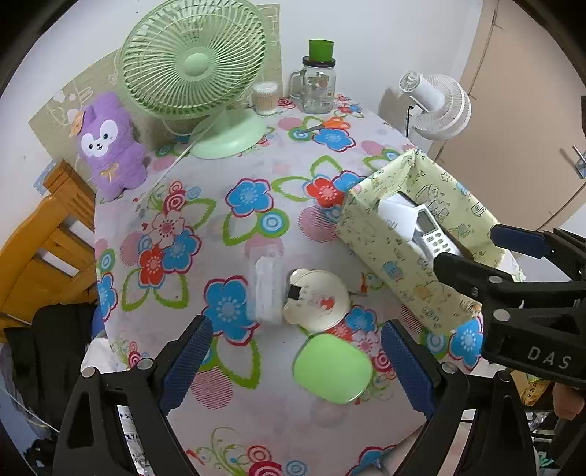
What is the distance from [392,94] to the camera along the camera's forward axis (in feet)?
2.233

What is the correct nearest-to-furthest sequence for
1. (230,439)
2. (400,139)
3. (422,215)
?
(230,439)
(422,215)
(400,139)

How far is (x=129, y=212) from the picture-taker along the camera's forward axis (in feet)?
1.133

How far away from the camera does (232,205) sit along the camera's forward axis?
34.2cm

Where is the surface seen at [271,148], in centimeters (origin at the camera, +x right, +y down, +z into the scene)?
(-4.6, -20.7, 39.9)

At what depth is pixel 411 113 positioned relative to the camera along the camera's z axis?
23.53 inches

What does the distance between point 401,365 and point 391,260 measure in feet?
0.539

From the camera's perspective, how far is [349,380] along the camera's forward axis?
0.755ft

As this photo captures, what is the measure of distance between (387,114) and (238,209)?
849 mm

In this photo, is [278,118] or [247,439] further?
[278,118]

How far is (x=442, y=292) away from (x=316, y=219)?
20.4 cm

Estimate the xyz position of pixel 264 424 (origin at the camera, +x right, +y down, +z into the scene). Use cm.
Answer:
(-3.7, 20.3, 21.3)

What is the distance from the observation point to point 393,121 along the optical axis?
83.6 cm

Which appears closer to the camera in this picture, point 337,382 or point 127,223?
point 337,382

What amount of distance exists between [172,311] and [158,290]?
4.2cm

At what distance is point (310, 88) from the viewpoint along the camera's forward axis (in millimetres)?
391

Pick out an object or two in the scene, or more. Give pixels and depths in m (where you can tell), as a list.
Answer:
- clear plastic case [266,289]
- yellow cartoon-print fabric bin [388,249]: 0.227 m
- cream round compact [316,298]: 0.266 m
- green oval case [333,368]: 0.237 m

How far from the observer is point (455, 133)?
547 millimetres
